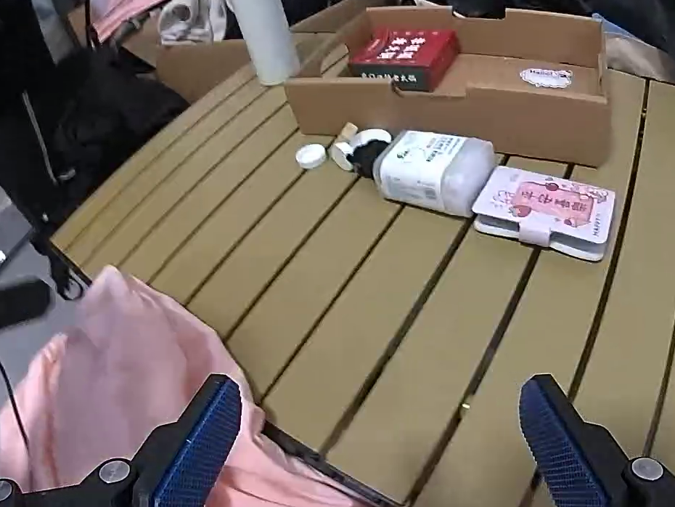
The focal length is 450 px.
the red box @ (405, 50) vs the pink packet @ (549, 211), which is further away red box
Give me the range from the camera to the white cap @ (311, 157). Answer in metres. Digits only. 0.425
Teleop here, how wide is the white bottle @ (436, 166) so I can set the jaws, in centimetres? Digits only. 8.6
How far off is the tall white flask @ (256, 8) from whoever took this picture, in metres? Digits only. 0.483
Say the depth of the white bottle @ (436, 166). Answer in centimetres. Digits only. 32.8
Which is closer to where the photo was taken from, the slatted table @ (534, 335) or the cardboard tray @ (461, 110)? slatted table
